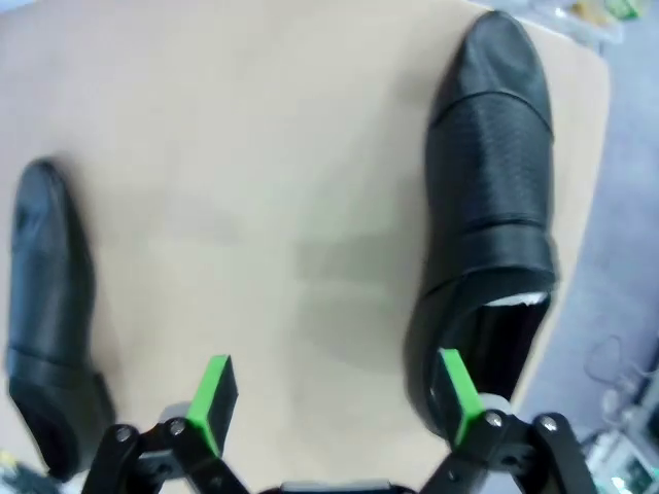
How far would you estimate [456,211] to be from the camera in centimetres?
19.4

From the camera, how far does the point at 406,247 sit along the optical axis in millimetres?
257

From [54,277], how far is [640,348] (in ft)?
6.709

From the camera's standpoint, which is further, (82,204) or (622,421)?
(622,421)

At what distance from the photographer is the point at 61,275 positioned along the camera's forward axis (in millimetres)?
229

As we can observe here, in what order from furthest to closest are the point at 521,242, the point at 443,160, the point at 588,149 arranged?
1. the point at 588,149
2. the point at 443,160
3. the point at 521,242

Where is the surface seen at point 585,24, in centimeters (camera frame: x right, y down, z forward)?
(78.7, -71.2, 78.9)

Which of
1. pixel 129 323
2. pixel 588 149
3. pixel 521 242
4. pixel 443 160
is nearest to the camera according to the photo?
pixel 521 242

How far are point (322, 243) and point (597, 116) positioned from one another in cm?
23.8

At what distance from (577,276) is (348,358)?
130.2 cm

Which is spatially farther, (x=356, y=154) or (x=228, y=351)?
(x=228, y=351)

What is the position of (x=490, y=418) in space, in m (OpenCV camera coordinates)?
(0.044, 0.044, 0.089)

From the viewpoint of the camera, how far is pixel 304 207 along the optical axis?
0.250 metres

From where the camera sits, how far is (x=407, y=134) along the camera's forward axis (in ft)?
0.768

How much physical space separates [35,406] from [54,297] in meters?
0.087

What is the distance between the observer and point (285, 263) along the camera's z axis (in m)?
0.262

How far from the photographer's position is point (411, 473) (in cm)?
32.8

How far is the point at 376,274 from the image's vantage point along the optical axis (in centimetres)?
26.4

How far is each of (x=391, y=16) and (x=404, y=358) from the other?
0.252 metres

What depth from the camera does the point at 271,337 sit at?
280 mm

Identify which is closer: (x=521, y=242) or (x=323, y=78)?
(x=521, y=242)

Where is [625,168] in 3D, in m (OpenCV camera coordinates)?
(1.112, -0.327, 1.061)

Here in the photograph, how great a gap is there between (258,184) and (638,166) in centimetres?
151.0
